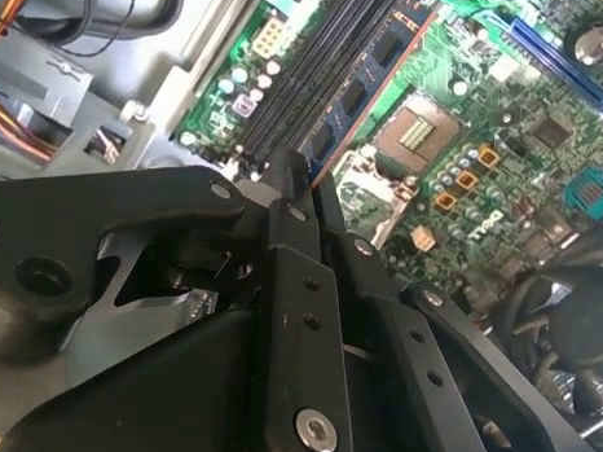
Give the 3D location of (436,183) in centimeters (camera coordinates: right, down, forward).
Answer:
(8.5, -2.7, 32.4)

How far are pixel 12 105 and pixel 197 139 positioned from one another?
10.4cm

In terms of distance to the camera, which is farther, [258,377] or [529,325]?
[529,325]

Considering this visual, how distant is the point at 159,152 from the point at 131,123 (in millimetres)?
32

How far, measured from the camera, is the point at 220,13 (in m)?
0.27

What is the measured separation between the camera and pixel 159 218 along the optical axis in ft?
0.30

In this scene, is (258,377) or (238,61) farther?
(238,61)

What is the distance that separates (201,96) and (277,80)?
0.05 metres

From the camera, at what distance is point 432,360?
8.7cm

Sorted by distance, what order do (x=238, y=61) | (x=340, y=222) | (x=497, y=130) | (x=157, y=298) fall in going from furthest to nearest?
(x=497, y=130), (x=238, y=61), (x=340, y=222), (x=157, y=298)

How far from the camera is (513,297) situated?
0.31 meters

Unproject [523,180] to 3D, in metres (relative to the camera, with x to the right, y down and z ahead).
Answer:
(0.140, -0.029, 0.327)

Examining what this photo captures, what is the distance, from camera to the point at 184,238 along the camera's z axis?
104 millimetres

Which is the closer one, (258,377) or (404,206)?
(258,377)

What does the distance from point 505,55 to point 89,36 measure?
23.2 cm

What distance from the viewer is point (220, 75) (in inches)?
11.02

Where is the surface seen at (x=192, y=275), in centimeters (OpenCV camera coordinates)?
(-2.3, 1.0, 10.9)

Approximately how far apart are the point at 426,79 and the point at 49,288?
260 millimetres

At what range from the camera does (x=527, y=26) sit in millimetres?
265

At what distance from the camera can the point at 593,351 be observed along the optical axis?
0.26m

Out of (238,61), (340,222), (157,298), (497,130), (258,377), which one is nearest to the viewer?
(258,377)

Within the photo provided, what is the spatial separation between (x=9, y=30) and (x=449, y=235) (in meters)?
0.28

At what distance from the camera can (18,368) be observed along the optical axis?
0.07 meters
